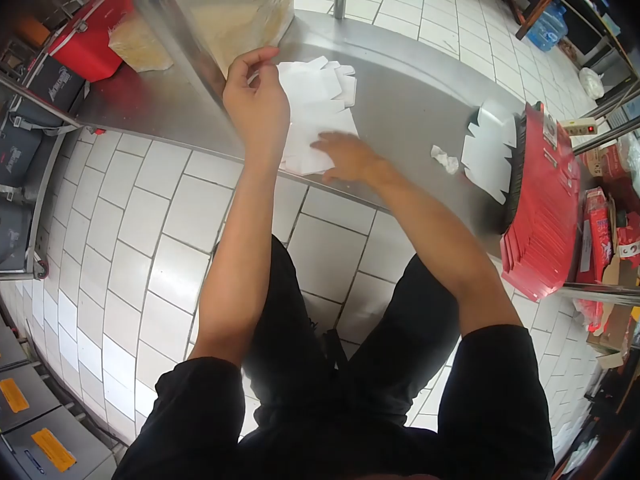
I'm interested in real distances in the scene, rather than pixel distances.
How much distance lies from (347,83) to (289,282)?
48.8cm

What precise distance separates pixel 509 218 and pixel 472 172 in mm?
166

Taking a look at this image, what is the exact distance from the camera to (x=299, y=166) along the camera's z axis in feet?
1.63

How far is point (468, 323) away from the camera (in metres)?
0.23

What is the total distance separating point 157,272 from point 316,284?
20.27 inches

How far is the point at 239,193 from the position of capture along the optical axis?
25.0 cm

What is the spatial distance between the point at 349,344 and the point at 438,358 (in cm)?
34.3

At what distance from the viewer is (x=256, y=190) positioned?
249 mm

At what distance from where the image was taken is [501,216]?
0.52 meters

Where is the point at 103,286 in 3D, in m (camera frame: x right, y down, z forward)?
(-0.839, 0.188, 0.666)

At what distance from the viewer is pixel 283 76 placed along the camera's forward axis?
1.694 feet

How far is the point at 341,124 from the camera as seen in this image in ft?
1.66

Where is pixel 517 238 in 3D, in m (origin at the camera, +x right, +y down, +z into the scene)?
(0.431, 0.000, 0.409)

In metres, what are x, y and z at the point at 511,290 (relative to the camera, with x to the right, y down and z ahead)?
(0.703, 0.189, 0.687)

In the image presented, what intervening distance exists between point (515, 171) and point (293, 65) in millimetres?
681

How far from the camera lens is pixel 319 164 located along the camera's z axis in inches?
19.90

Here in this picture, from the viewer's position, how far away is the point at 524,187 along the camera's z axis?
1.325 ft
